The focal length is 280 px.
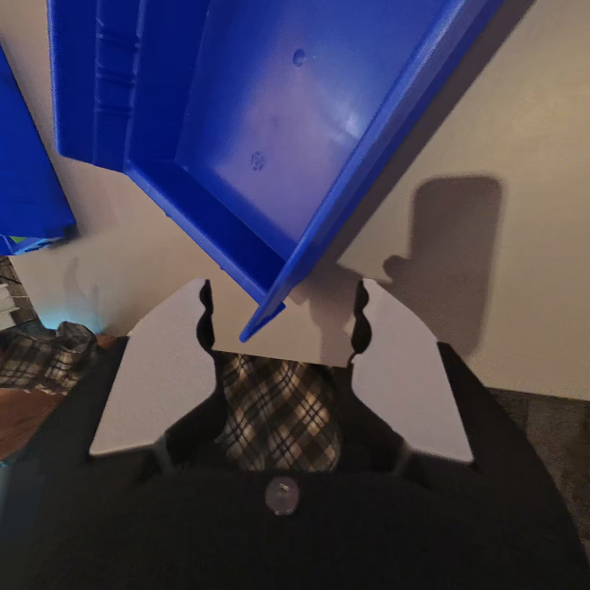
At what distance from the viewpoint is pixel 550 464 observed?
909 millimetres

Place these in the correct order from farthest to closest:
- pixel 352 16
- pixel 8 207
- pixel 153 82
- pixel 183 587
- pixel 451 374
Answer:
1. pixel 8 207
2. pixel 153 82
3. pixel 352 16
4. pixel 451 374
5. pixel 183 587

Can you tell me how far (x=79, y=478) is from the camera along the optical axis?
2.04 inches

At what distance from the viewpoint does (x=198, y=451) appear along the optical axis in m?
0.063

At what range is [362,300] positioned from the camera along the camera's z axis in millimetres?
121

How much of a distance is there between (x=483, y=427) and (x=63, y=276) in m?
0.720

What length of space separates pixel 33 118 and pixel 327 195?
543mm

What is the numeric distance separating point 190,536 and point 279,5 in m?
0.280

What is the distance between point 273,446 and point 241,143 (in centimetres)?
36.6

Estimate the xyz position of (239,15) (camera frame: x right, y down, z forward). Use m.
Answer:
(-0.042, -0.206, 0.210)

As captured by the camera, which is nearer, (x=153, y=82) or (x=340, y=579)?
(x=340, y=579)

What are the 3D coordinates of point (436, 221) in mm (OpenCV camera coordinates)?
(94, -49, 192)

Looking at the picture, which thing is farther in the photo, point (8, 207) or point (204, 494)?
point (8, 207)

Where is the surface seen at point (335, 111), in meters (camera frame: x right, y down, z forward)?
(0.028, -0.129, 0.201)

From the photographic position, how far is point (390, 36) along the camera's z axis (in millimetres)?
171

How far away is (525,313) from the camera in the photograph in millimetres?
184

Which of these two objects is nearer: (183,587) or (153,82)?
(183,587)

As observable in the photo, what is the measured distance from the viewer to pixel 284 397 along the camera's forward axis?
42.8 centimetres

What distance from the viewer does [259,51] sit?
212mm

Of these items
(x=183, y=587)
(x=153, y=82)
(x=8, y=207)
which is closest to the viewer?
(x=183, y=587)

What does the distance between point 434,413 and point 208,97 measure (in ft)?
0.955

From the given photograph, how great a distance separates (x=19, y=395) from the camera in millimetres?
722

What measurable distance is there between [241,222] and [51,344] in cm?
45.0
